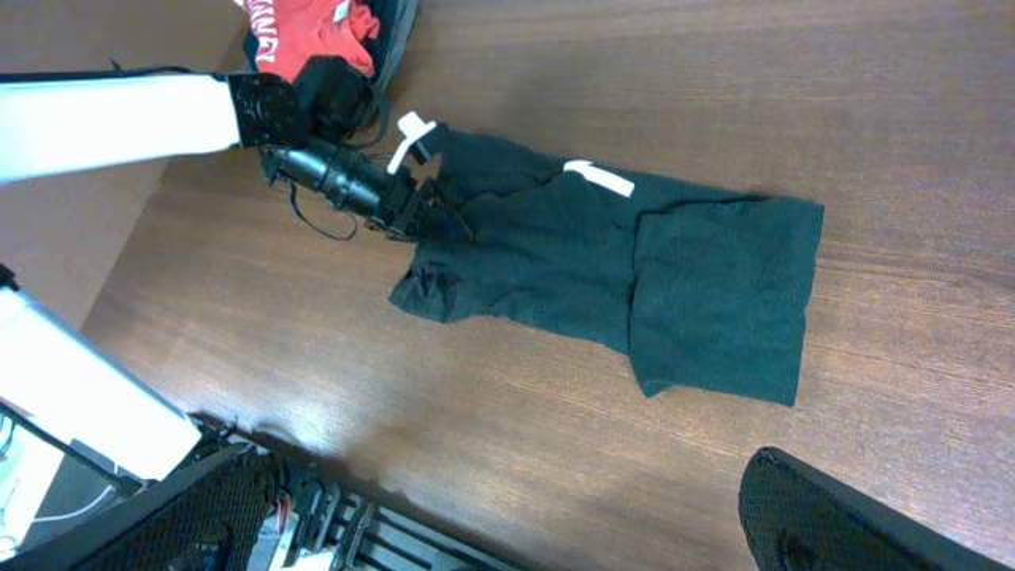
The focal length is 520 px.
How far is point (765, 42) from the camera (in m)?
0.548
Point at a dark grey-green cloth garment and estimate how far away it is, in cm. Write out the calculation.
Pixel: (663, 275)
Endpoints: (439, 239), (803, 314)
Size in pixels = √((803 − 439)² + (314 − 239)²) = 372 px
Actual size ≈ 35.2 cm
Depth = focal length × actual size / size in pixels = 520 × 35.2 / 372 = 49.2 cm
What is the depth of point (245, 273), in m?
0.742
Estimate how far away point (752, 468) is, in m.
0.093
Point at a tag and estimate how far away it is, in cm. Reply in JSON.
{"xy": [600, 176], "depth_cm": 54.7}
